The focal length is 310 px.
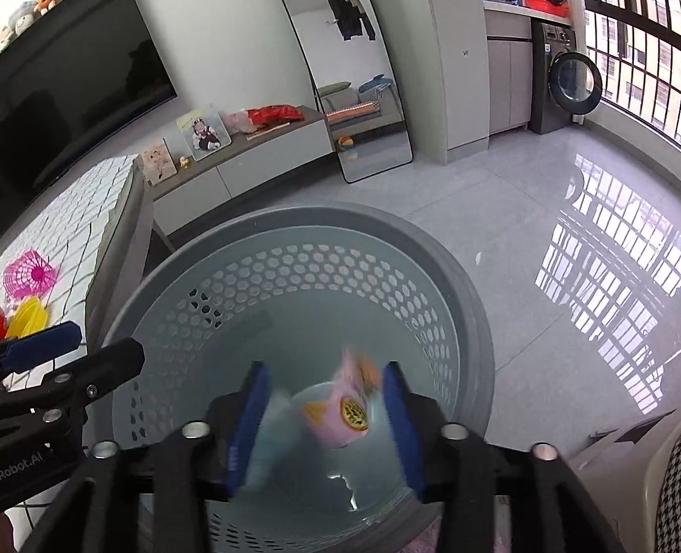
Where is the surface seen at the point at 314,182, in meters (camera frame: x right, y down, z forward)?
(-0.133, -0.506, 1.618)

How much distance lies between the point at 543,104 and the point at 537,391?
1.812m

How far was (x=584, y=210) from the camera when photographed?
3.744ft

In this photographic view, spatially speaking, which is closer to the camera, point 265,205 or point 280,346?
point 280,346

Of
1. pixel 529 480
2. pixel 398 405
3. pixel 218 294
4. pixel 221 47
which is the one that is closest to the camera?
pixel 529 480

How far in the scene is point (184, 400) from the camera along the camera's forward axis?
0.817 ft

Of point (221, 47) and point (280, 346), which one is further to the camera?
point (221, 47)

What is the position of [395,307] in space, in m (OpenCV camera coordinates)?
(0.045, 0.025, 0.254)

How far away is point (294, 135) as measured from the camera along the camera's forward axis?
1.294 m

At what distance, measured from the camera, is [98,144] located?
1.017 metres

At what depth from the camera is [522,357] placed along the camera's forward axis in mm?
788

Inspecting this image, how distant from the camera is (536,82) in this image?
1407 mm

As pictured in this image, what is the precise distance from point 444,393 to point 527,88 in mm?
2130

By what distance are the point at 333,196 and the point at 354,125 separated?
383 mm

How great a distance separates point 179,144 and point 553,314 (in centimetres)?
171.8

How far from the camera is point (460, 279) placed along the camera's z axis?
0.538ft

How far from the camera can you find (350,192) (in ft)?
4.907

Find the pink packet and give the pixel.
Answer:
(344, 403)
